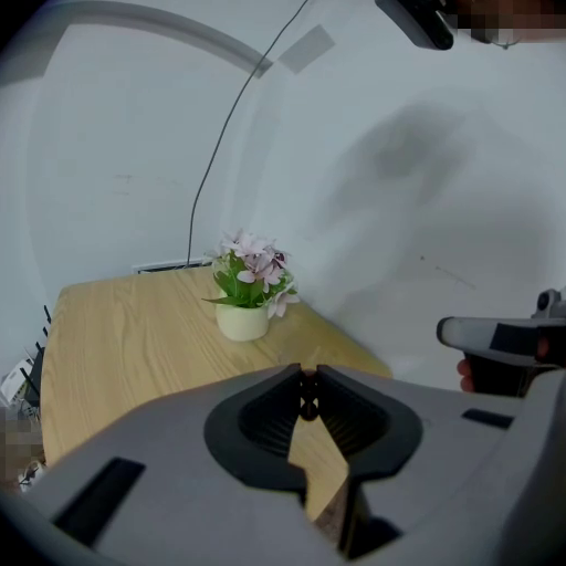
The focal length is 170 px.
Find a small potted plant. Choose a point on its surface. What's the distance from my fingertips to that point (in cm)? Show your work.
Where the fingertips would meet: pixel (319, 357), depth ≈ 11.0 cm
Small potted plant: pixel (254, 282), depth ≈ 27.9 cm
Ahead = object depth - fingertip depth = 27.9 - 11.0 = 16.9 cm
Right of the fingertips ≈ -10.0 cm
Down from the fingertips ≈ -5.1 cm
Distance = √(ahead² + right² + down²) = √(16.9² + (-10.0)² + (-5.1)²) = 20.3 cm
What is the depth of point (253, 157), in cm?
54.0
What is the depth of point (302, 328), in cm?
42.1
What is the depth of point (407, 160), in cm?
29.6
